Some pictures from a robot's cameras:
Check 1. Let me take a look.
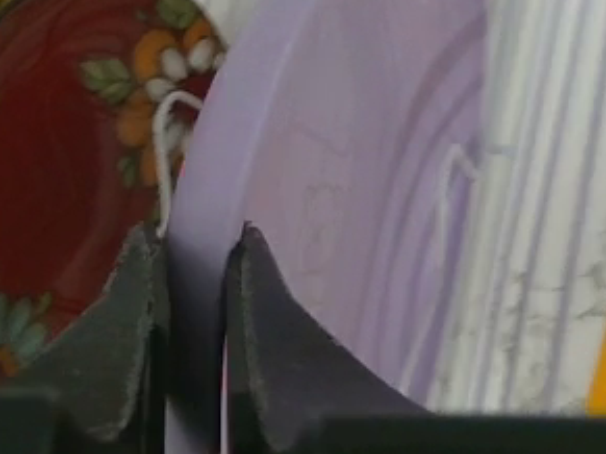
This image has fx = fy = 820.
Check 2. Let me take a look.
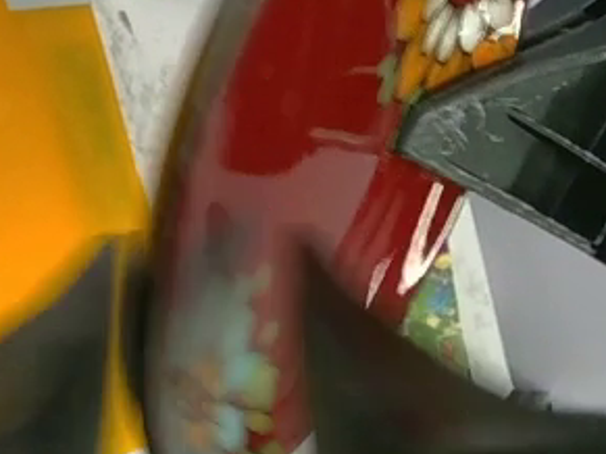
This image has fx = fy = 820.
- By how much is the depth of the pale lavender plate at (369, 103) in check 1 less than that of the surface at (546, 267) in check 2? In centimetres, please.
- 67.3cm
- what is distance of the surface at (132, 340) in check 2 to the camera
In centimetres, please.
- ~12.3cm
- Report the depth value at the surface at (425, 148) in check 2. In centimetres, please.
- ~21.4cm
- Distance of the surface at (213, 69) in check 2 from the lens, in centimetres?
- ~11.7cm
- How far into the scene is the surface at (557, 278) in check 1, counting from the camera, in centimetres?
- ~32.1cm
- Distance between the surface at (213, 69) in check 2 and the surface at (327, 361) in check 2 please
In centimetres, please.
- ~4.8cm
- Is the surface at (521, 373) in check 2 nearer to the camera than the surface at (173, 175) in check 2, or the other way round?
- the surface at (173, 175) in check 2
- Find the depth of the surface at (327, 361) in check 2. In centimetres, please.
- ~9.1cm
